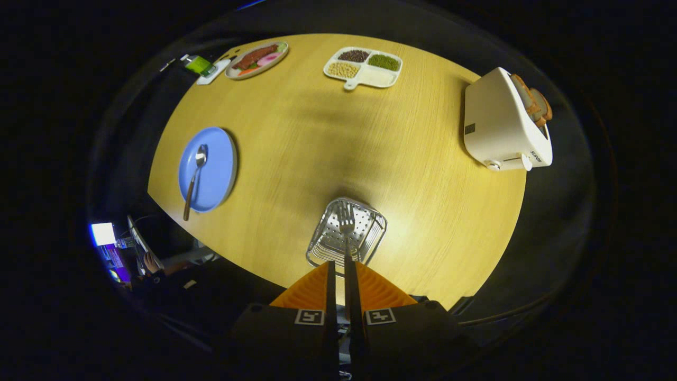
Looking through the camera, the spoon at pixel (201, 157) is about three hundred four millimetres away.
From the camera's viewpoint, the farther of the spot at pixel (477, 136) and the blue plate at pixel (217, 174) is the blue plate at pixel (217, 174).
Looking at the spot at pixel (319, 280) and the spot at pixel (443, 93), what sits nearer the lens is the spot at pixel (319, 280).
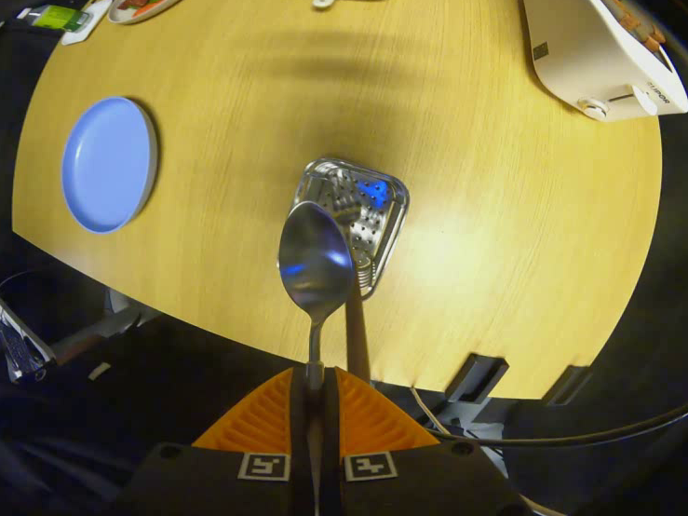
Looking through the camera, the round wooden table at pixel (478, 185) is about two hundred sixty-six millimetres away.
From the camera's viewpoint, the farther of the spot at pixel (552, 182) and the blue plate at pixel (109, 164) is the blue plate at pixel (109, 164).
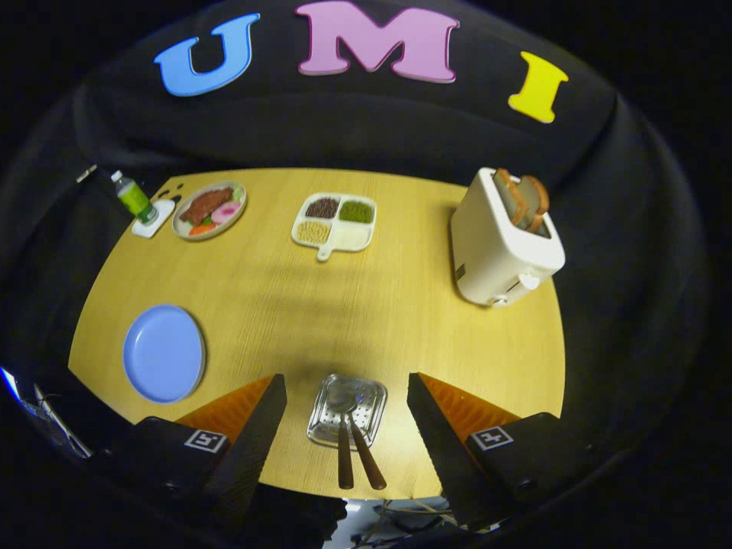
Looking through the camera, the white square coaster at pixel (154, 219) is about five hundred three millimetres away.
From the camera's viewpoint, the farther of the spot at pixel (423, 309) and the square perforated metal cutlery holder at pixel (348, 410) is the spot at pixel (423, 309).
